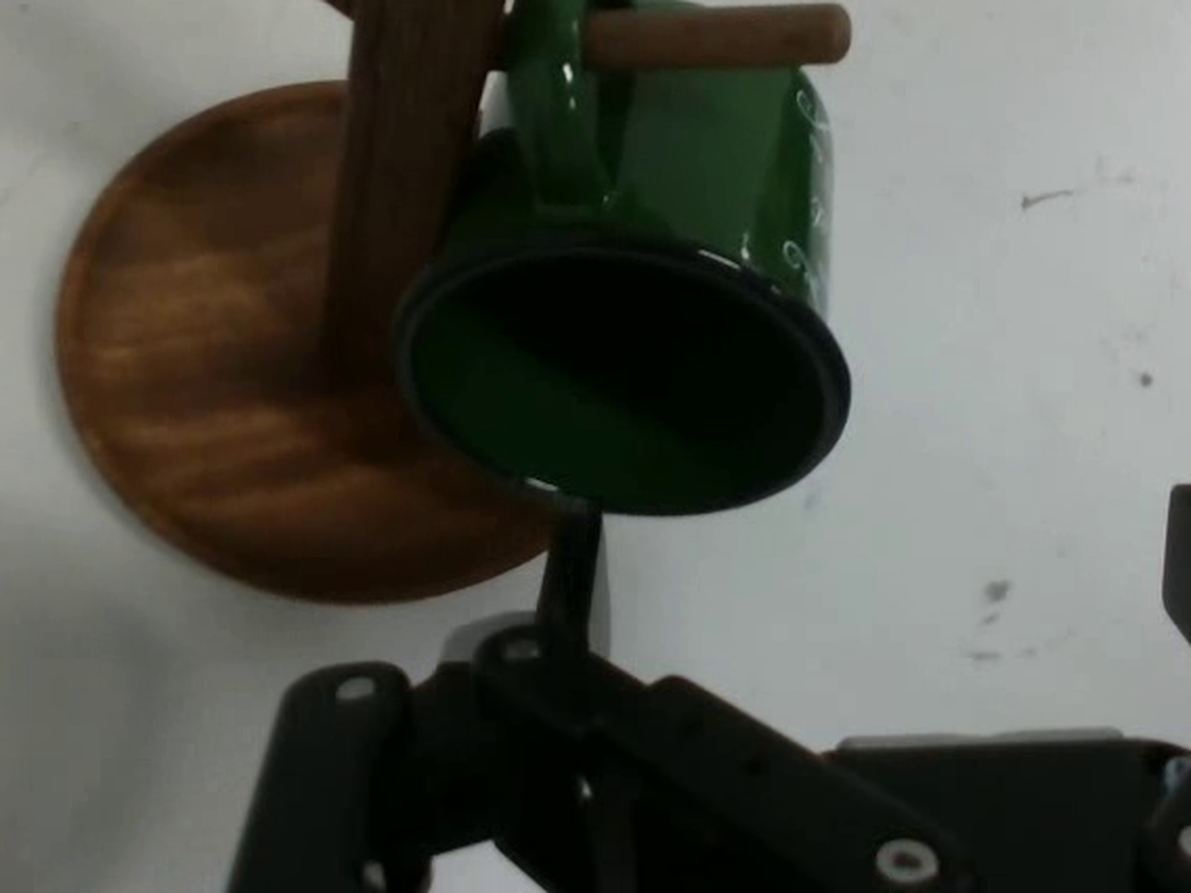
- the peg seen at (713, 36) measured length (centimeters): 4.6
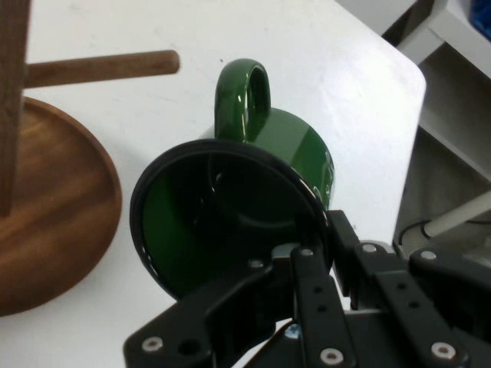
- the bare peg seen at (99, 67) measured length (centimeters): 5.9
